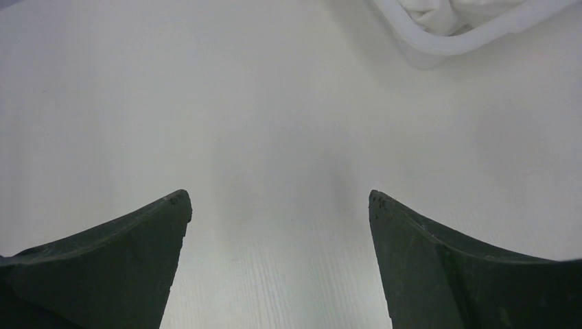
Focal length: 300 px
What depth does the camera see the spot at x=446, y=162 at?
approximately 28.8 centimetres
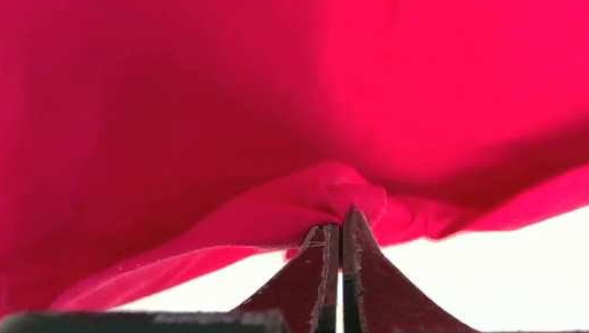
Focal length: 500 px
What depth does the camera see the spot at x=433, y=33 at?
approximately 25.5 centimetres
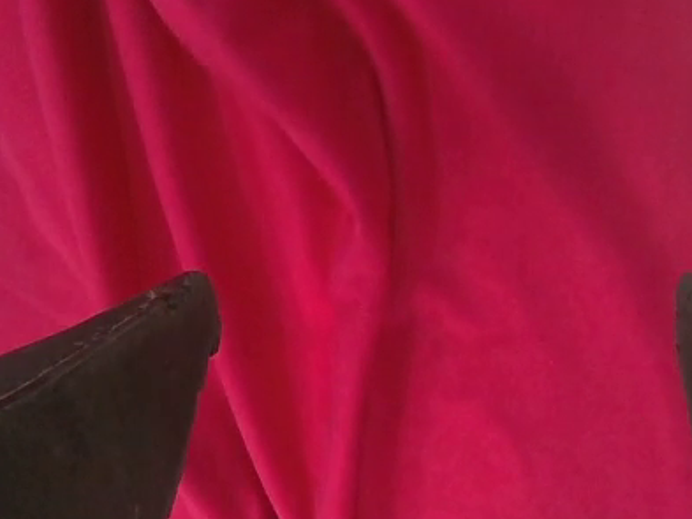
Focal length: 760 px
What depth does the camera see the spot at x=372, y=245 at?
approximately 22.8 centimetres
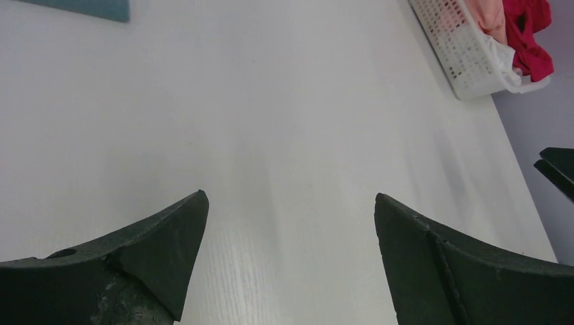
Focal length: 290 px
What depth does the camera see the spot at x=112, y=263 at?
approximately 7.0 centimetres
